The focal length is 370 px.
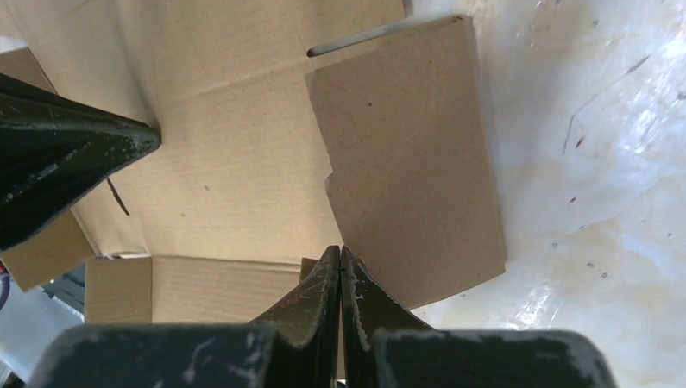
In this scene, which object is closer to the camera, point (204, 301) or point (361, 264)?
point (361, 264)

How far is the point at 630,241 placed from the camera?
0.112 meters

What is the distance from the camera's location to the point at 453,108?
0.110 metres

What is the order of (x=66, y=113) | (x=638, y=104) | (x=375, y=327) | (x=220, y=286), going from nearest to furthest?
(x=375, y=327) < (x=638, y=104) < (x=66, y=113) < (x=220, y=286)

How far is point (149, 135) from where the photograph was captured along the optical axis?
186mm

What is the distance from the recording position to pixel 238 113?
163 millimetres

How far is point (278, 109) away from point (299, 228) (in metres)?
0.057

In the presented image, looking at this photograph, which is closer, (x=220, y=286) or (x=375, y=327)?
(x=375, y=327)

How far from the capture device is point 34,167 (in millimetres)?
152

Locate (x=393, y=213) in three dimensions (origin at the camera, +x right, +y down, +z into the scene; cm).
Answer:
(1.7, 0.6, 12.3)

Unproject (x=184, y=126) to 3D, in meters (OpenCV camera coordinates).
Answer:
(-0.077, -0.033, 0.183)

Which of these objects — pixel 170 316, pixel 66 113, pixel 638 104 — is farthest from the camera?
pixel 170 316

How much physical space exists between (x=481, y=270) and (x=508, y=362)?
10.5cm

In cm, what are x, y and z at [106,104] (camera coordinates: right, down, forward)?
(-12.9, -4.9, 20.6)

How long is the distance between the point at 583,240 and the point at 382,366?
4.48 inches

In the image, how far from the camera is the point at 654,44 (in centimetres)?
8.9

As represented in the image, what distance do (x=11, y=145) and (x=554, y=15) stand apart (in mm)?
185

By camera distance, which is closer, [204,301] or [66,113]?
[66,113]

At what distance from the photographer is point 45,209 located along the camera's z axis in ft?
0.538

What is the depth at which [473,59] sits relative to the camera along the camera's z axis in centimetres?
10.7

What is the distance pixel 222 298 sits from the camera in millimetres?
208

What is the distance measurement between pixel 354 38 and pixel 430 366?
0.114 metres

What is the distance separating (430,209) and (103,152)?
0.149 metres
